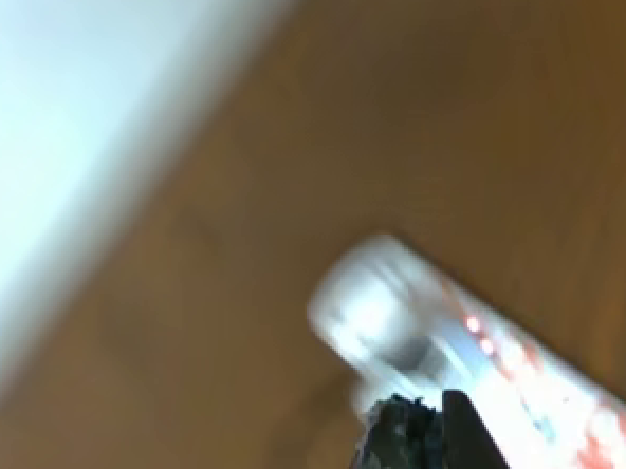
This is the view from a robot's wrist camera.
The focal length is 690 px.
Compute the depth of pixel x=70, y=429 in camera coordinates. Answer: about 50.9 cm
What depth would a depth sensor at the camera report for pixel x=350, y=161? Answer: about 46.1 cm
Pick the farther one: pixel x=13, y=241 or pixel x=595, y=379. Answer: pixel x=13, y=241
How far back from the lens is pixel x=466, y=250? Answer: about 41.0 cm
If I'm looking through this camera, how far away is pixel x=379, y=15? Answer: about 47.7 cm
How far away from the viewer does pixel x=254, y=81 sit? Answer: about 51.3 cm
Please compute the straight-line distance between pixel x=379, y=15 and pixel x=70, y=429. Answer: about 36.3 cm
